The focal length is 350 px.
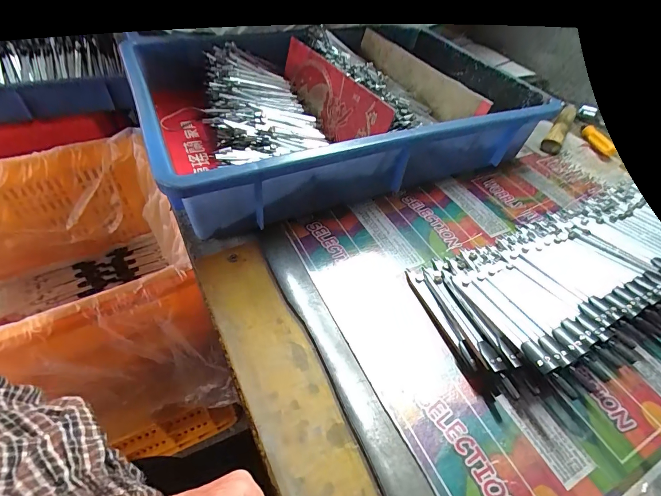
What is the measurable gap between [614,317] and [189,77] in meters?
0.433

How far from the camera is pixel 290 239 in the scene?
319 millimetres

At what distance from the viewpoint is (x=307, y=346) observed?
25.2 cm

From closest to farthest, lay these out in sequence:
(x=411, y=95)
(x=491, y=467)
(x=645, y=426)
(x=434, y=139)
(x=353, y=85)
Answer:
(x=491, y=467), (x=645, y=426), (x=434, y=139), (x=353, y=85), (x=411, y=95)

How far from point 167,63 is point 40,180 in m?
0.385

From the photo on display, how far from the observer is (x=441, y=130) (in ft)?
1.058

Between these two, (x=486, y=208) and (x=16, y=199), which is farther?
(x=16, y=199)

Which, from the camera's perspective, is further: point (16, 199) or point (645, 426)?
point (16, 199)

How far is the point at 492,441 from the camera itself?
221mm

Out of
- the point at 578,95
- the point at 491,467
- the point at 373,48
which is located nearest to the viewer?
the point at 491,467

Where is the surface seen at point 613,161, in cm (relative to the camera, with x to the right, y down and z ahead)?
(37.2, -11.3, 45.6)

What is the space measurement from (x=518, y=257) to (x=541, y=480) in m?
0.168

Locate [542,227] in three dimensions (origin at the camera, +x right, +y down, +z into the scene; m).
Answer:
(0.217, -0.021, 0.354)

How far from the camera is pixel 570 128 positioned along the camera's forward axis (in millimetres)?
499

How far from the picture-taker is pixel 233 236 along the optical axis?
31.8cm

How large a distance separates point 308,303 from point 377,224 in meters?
0.118

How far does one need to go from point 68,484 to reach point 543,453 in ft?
0.867

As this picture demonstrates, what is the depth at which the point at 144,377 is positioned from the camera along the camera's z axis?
1.745ft

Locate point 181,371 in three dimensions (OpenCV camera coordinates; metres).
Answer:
(-0.231, 0.191, 0.536)

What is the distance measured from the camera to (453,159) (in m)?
0.383

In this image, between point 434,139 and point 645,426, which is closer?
point 645,426

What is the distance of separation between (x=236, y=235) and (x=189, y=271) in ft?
0.495

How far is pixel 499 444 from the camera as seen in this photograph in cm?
22.1
